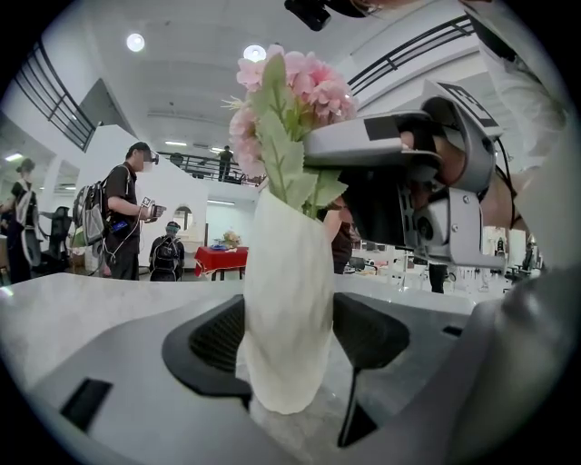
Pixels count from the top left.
distance the surface at (178, 183) to the surface at (224, 110) - 4.1 m.
the surface at (178, 183) depth from viewpoint - 2.5 m.
range to the surface at (186, 236) - 2.5 m.
dist the surface at (186, 236) to the surface at (221, 130) - 5.5 m.
the surface at (221, 130) behind the surface at (167, 203) (depth) - 2.8 m.
the surface at (219, 120) camera distance - 4.5 m.
sensor-to-surface at (224, 110) distance - 4.1 m.
the surface at (251, 193) distance to camera - 4.9 m.
